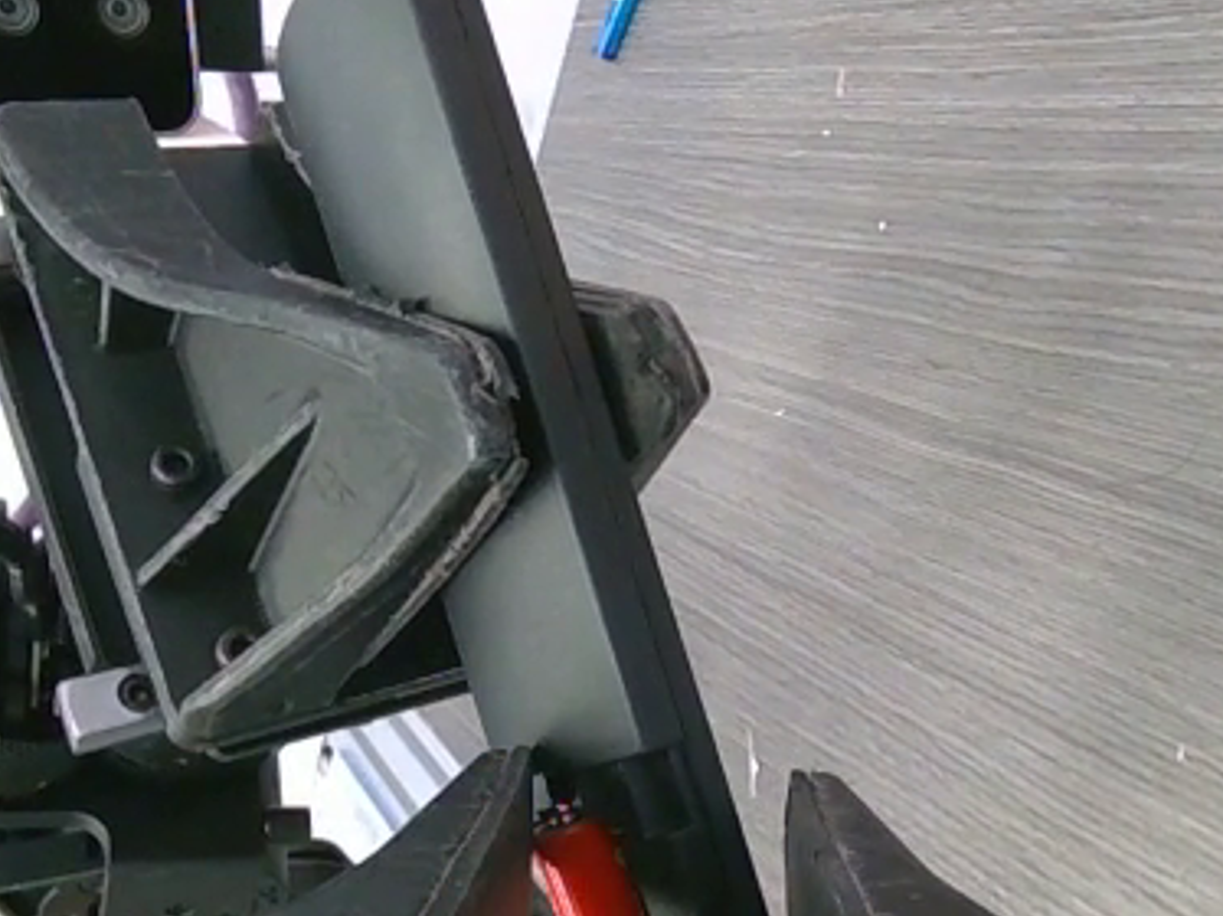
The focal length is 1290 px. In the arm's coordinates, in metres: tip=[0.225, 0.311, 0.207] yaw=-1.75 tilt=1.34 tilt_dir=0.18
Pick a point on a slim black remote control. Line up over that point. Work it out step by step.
Slim black remote control: pixel (583, 583)
Spot straight below the gripper: (658, 794)
Error right in the image ≈ 0.014 m (as if seen from straight overhead; perspective puts the point's pixel left of the landing spot)
Error up in the image ≈ 0.019 m
Image right, in the arm's axes = (cos(yaw), sin(yaw)) = (cos(-1.75), sin(-1.75)) = (-0.178, -0.984)
Image up, in the arm's axes = (-sin(yaw), cos(yaw)) = (0.984, -0.178)
Move = error right × image right + error up × image up = 0.014 × (-0.178, -0.984) + 0.019 × (0.984, -0.178) = (0.016, -0.017) m
New position = tip + move = (0.225, 0.311) + (0.016, -0.017) = (0.241, 0.294) m
Distance to move = √(0.016² + (-0.017)²) = 0.023 m
Lined up before moving (within 0.02 m)? 0.023 ≥ 0.02, so no
